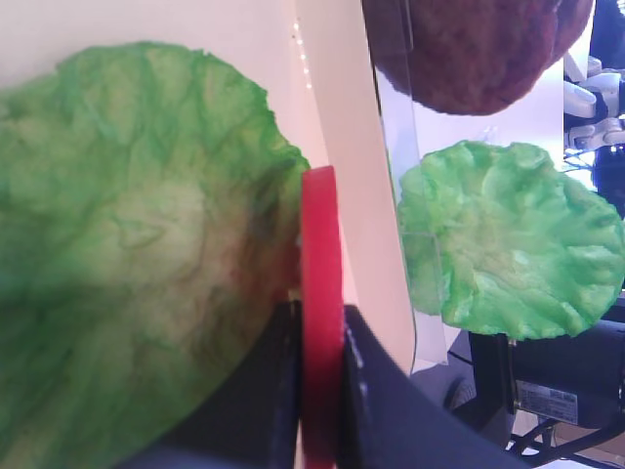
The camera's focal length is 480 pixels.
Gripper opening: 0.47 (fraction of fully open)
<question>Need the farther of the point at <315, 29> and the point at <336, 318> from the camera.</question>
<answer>The point at <315, 29>.</answer>
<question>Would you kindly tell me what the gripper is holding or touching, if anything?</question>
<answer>It appears to be holding a thin red item, seen edge-on.</answer>
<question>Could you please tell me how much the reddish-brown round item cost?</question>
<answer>Sorry, the photo can't tell me that.</answer>
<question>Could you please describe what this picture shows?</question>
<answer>A close-up view from a gripper shows a thin red item between dark fingers, with green lettuce-like pieces and a reddish-brown round item on pale surfaces around it.</answer>
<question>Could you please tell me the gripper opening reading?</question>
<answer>0.47 of fully open.</answer>
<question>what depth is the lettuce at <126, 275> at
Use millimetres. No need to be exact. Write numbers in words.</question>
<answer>One hundred fourteen millimetres.</answer>
